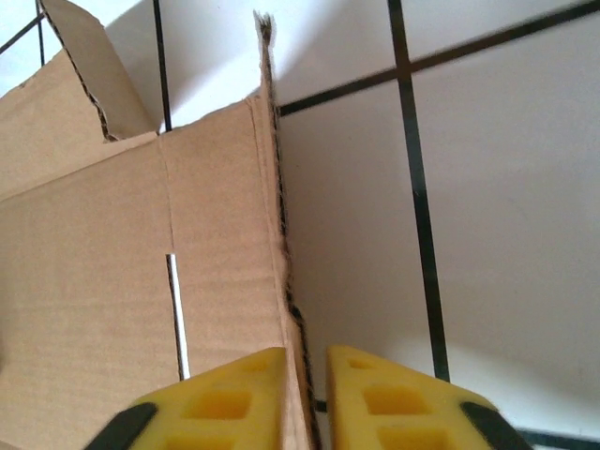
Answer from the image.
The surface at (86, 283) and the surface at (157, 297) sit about 2.3 inches from each other.
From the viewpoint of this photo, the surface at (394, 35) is 4.2 inches away.
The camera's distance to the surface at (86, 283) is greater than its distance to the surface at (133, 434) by 5.4 inches.
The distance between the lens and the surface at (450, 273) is 4.0 inches.
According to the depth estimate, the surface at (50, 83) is 8.1 inches from the camera.
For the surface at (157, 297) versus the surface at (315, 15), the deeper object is the surface at (157, 297).
